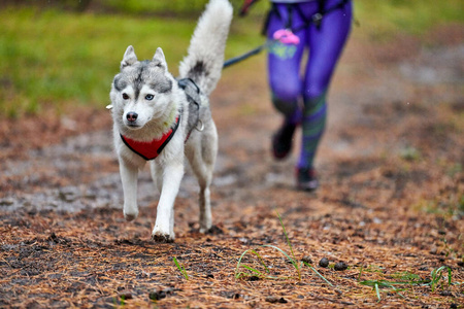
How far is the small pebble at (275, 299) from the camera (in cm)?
440.6
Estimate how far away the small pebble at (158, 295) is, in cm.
424.6
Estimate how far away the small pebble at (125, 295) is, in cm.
423.0
